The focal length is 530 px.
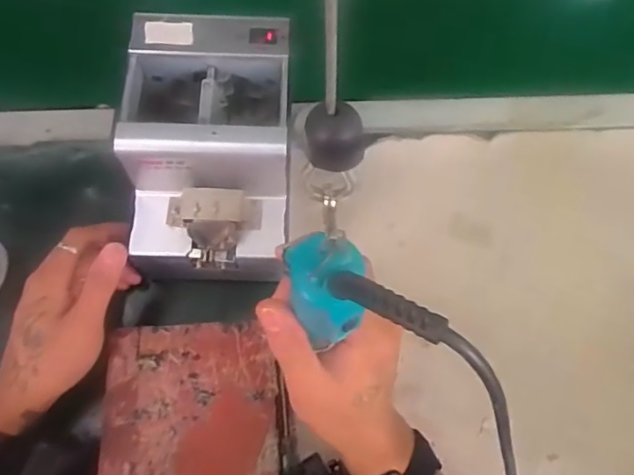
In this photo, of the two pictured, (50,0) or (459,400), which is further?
(50,0)

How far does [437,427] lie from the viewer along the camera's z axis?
44.5 cm

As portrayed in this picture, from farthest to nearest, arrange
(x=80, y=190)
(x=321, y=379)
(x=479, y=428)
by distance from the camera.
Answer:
1. (x=80, y=190)
2. (x=479, y=428)
3. (x=321, y=379)

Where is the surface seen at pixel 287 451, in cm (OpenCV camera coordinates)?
(-2.4, 16.9, 43.0)

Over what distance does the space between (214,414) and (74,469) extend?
11.5 cm

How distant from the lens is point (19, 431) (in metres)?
0.387

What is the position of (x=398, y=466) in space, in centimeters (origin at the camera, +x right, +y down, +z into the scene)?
(5.2, 14.6, 34.9)

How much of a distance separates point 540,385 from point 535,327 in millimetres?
48

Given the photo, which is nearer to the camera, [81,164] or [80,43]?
[81,164]

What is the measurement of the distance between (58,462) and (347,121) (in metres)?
0.385

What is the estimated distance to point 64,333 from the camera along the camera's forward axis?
38.5 centimetres

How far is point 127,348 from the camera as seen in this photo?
414 millimetres

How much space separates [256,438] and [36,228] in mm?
282

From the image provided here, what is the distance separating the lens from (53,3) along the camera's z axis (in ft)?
2.480

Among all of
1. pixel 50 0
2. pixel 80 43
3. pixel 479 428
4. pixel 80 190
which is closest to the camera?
pixel 479 428

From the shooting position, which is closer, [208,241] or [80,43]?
[208,241]

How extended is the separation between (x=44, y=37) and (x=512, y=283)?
72.6cm

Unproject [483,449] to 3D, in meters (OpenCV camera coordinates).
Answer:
(0.132, 0.169, 0.438)

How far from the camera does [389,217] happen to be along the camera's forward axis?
20.02 inches

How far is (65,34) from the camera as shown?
79.2 cm

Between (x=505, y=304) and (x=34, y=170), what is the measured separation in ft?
1.462

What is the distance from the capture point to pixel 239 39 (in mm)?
392

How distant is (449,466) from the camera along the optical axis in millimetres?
435
